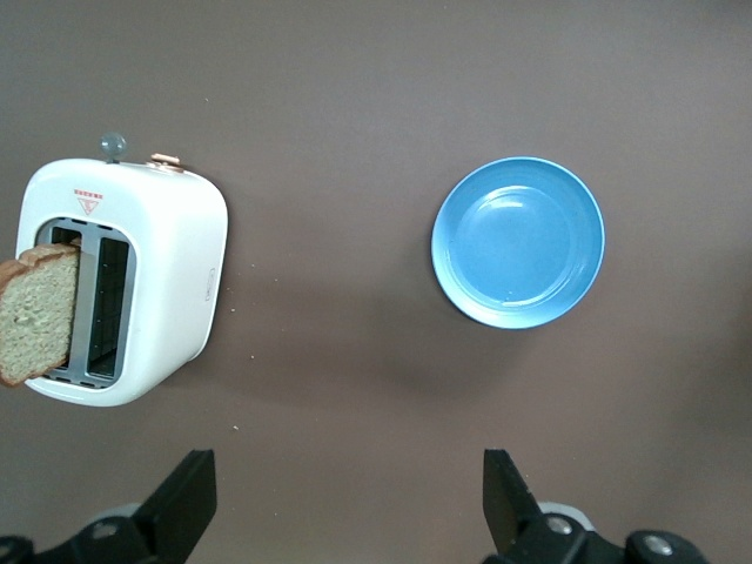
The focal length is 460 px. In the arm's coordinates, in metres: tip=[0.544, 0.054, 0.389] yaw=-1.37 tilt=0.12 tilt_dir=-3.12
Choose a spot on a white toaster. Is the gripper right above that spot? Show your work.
White toaster: at (149, 222)
Where the gripper would land: (378, 269)
Error right in the image ≈ -0.188 m
Error up in the image ≈ 0.073 m
Image right, in the arm's axes = (cos(yaw), sin(yaw)) = (cos(-1.37), sin(-1.37)) = (0.199, -0.980)
Image up, in the arm's axes = (-sin(yaw), cos(yaw)) = (0.980, 0.199)
Move = error right × image right + error up × image up = -0.188 × (0.199, -0.980) + 0.073 × (0.980, 0.199) = (0.034, 0.199) m
New position = tip + move = (0.544, 0.054) + (0.034, 0.199) = (0.578, 0.253) m
Length of the move = √(0.034² + 0.199²) = 0.202 m
Lined up (within 0.02 m)? 0.202 ≥ 0.02, so no
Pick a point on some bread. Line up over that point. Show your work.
Bread: at (38, 282)
Where the gripper would land: (378, 269)
Error right in the image ≈ -0.263 m
Error up in the image ≈ 0.030 m (measured parallel to the ground, though from here the point appears below the landing spot)
Image right, in the arm's axes = (cos(yaw), sin(yaw)) = (cos(-1.37), sin(-1.37)) = (0.199, -0.980)
Image up, in the arm's axes = (-sin(yaw), cos(yaw)) = (0.980, 0.199)
Move = error right × image right + error up × image up = -0.263 × (0.199, -0.980) + 0.030 × (0.980, 0.199) = (-0.023, 0.264) m
New position = tip + move = (0.544, 0.054) + (-0.023, 0.264) = (0.521, 0.318) m
Length of the move = √((-0.023)² + 0.264²) = 0.265 m
Lined up to begin with (within 0.02 m)? 0.265 ≥ 0.02, so no
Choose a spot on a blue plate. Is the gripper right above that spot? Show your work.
Blue plate: at (518, 241)
Where the gripper would land: (378, 269)
Error right in the image ≈ 0.168 m
Error up in the image ≈ 0.031 m
Image right, in the arm's axes = (cos(yaw), sin(yaw)) = (cos(-1.37), sin(-1.37)) = (0.199, -0.980)
Image up, in the arm's axes = (-sin(yaw), cos(yaw)) = (0.980, 0.199)
Move = error right × image right + error up × image up = 0.168 × (0.199, -0.980) + 0.031 × (0.980, 0.199) = (0.064, -0.158) m
New position = tip + move = (0.544, 0.054) + (0.064, -0.158) = (0.608, -0.104) m
Length of the move = √(0.064² + (-0.158)²) = 0.170 m
Lined up (within 0.02 m)? 0.170 ≥ 0.02, so no
